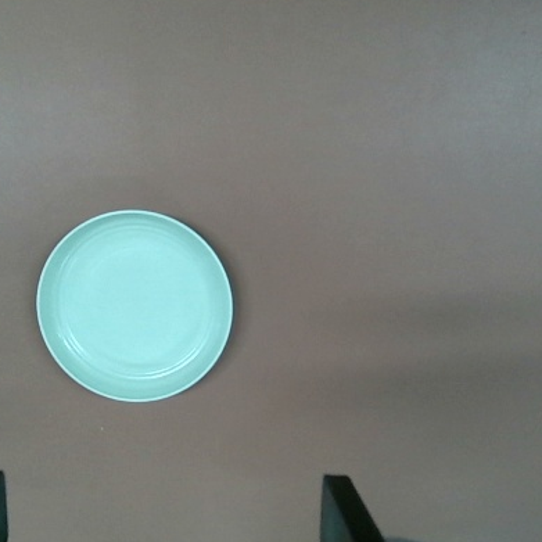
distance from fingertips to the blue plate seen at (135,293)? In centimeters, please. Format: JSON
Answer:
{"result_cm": 40.4}
